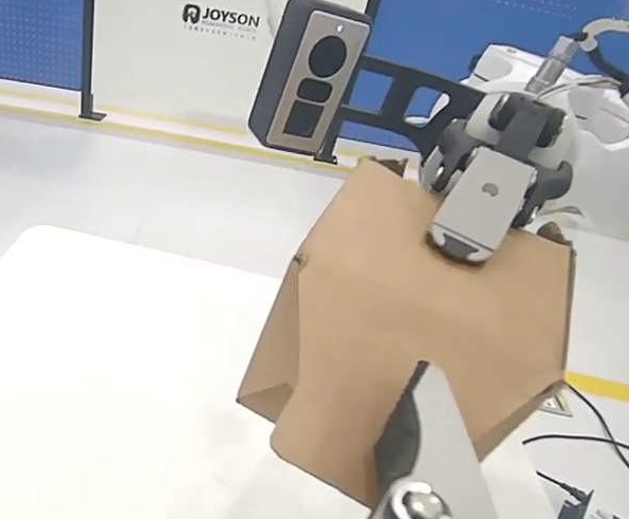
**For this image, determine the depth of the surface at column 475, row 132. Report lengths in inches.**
about 9.2 in

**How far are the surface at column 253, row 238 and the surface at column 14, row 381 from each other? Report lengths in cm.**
about 176.3 cm

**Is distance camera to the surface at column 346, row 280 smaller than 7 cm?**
nope

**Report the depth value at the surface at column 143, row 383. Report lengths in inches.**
about 17.6 in

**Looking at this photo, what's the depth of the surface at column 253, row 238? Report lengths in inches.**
about 84.4 in

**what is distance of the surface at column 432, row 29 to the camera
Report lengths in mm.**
about 2958 mm

